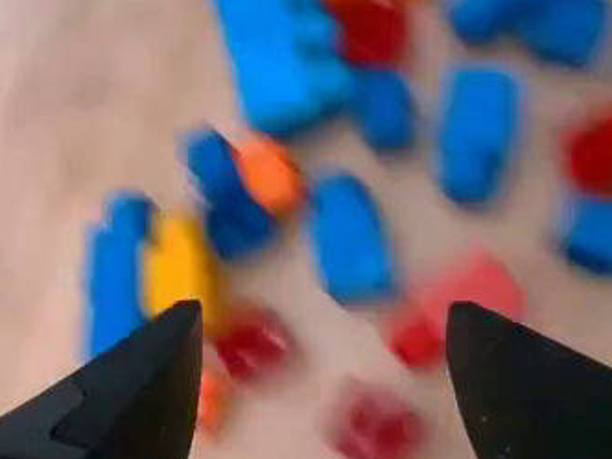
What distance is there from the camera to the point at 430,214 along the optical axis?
0.293 metres

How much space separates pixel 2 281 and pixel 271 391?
18.7cm

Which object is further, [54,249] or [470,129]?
[54,249]

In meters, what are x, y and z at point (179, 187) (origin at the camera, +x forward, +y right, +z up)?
(0.337, -0.073, 0.024)

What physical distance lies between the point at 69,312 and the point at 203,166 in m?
0.122

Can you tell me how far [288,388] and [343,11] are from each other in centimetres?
19.3

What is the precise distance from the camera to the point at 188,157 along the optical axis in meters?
0.305

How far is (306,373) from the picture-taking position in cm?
28.9

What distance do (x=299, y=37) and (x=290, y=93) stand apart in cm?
3.3

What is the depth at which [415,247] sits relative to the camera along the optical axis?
0.291 m

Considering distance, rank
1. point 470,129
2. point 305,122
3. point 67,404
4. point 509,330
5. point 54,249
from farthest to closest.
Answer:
point 54,249 > point 305,122 > point 470,129 > point 509,330 > point 67,404

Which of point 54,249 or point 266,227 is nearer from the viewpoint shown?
point 266,227

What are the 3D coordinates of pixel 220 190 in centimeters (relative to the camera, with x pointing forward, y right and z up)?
(29.5, -4.3, 1.9)

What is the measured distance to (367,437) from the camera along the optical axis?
10.17 inches

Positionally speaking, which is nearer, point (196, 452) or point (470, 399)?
point (470, 399)

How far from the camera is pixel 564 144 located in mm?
282

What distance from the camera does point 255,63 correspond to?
0.308 m

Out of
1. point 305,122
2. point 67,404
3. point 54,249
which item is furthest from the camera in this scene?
point 54,249

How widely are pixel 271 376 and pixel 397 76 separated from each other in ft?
0.516

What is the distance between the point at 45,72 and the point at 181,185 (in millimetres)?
141

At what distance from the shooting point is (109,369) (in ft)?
0.247

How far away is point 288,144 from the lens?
1.047 feet

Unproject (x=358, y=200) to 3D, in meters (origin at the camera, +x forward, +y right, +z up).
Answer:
(0.274, 0.023, 0.013)
